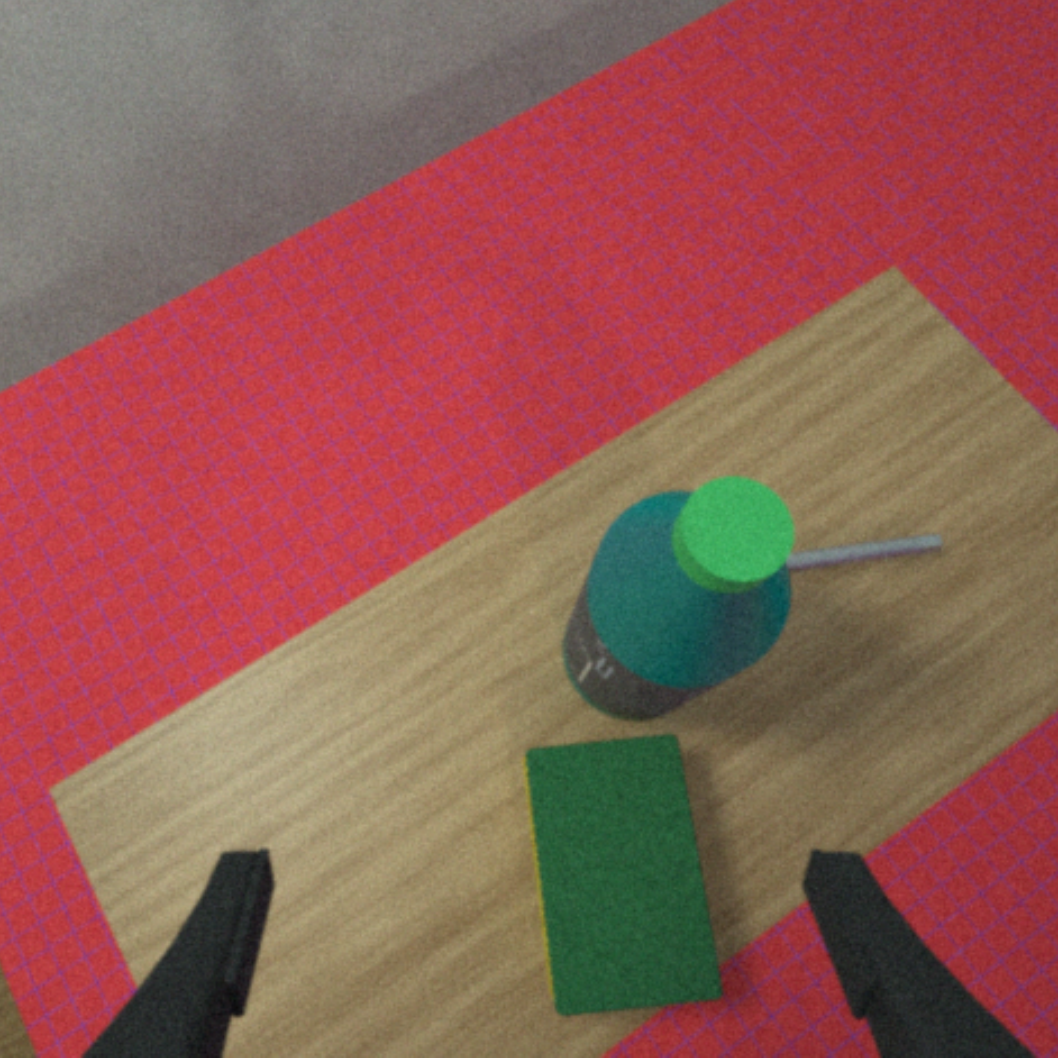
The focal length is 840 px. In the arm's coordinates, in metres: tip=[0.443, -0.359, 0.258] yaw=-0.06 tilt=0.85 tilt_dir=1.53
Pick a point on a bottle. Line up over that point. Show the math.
Bottle: pixel (681, 598)
Spot straight below the gripper: (508, 832)
Error right in the picture ≈ 0.049 m
Error up in the picture ≈ 0.068 m
Picture right, in the arm's axes = (cos(yaw), sin(yaw)) = (cos(-0.06), sin(-0.06)) = (0.998, -0.060)
Picture up, in the arm's axes = (-sin(yaw), cos(yaw)) = (0.060, 0.998)
Move = error right × picture right + error up × picture up = 0.049 × (0.998, -0.060) + 0.068 × (0.060, 0.998) = (0.053, 0.065) m
Target = tip + move = (0.443, -0.359) + (0.053, 0.065) = (0.496, -0.294) m
Length of the move = √(0.053² + 0.065²) = 0.084 m
Lined up before the move (within 0.02 m)? 0.084 ≥ 0.02, so no
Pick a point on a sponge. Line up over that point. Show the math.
Sponge: pixel (618, 877)
Spot straight below the gripper: (508, 832)
Error right in the picture ≈ 0.042 m
Error up in the picture ≈ -0.016 m
Picture right, in the arm's axes = (cos(yaw), sin(yaw)) = (cos(-0.06), sin(-0.06)) = (0.998, -0.060)
Picture up, in the arm's axes = (-sin(yaw), cos(yaw)) = (0.060, 0.998)
Move = error right × picture right + error up × picture up = 0.042 × (0.998, -0.060) + (-0.016) × (0.060, 0.998) = (0.041, -0.018) m
Target = tip + move = (0.443, -0.359) + (0.041, -0.018) = (0.484, -0.377) m
Length of the move = √(0.041² + (-0.018)²) = 0.045 m
Lined up before the move (within 0.02 m)? 0.045 ≥ 0.02, so no
